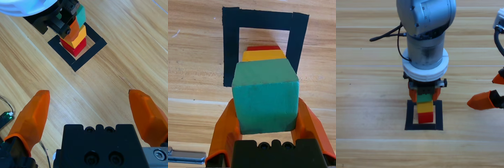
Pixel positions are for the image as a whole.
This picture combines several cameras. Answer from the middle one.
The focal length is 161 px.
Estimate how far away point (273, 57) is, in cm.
15.0
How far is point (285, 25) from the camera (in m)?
0.195
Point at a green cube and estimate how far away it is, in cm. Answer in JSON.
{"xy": [266, 97], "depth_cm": 10.0}
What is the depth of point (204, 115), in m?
0.260
